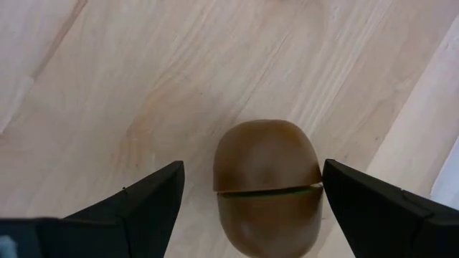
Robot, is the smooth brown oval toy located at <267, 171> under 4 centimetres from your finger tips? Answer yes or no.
yes
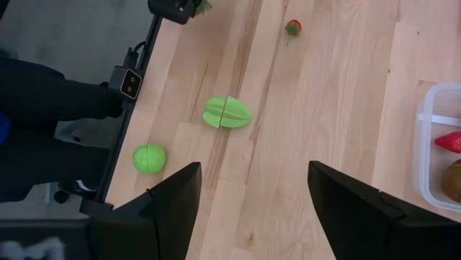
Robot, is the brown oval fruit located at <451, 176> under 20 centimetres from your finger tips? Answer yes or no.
no
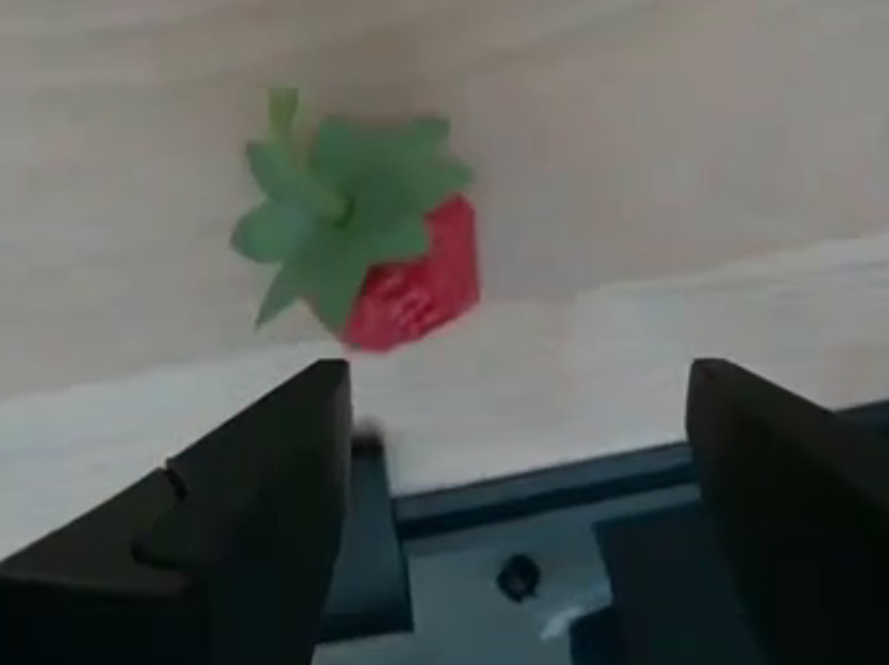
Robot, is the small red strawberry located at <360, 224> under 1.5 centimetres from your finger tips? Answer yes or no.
no
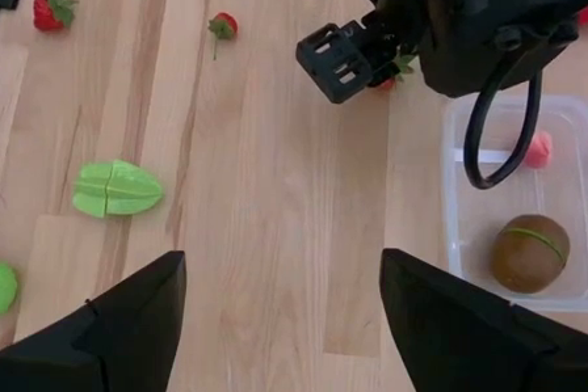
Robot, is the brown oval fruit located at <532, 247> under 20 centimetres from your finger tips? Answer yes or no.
no
